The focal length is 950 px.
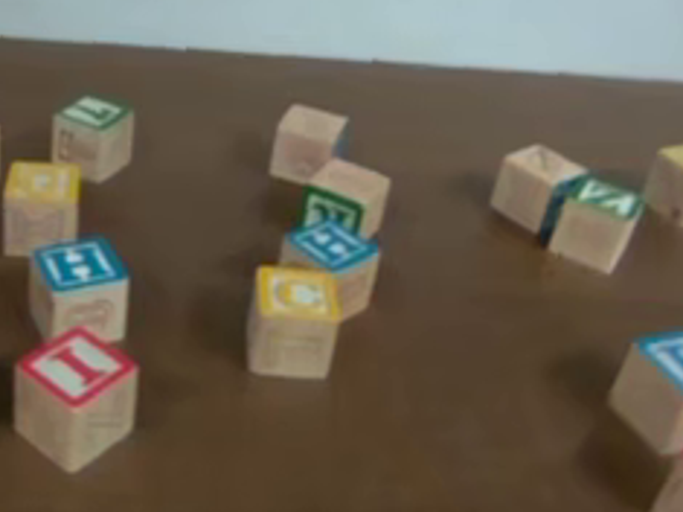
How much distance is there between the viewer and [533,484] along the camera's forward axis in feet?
1.166

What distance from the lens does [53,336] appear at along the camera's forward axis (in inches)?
13.81

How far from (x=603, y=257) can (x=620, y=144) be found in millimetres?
152

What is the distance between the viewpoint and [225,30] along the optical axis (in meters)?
0.617

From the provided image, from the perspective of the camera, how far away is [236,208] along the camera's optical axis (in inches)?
18.33

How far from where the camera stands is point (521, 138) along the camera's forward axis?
1.935 feet

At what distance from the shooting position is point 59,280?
1.127 feet

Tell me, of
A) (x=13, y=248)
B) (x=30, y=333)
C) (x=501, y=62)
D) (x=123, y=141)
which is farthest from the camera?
(x=501, y=62)

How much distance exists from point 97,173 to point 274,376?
15.5cm

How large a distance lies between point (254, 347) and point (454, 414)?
8.0cm

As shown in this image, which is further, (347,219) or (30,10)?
(30,10)

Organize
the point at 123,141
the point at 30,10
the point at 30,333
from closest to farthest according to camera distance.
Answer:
1. the point at 30,333
2. the point at 123,141
3. the point at 30,10

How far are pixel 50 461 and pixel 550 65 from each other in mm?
487

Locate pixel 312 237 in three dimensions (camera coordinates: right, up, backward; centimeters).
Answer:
(-1.4, 0.8, -40.1)

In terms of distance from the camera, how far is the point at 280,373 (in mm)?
373

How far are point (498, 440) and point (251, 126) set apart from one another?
0.809 feet

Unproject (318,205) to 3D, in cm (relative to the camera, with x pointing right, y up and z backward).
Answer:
(-1.2, 2.4, -44.1)

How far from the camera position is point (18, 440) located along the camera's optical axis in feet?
1.043

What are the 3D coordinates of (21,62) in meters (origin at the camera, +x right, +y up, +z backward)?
(-0.198, 0.119, -0.558)

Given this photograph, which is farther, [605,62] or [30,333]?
[605,62]

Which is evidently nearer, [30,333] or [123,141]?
[30,333]

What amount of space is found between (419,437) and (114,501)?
0.116m

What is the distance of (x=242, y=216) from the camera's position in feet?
1.515
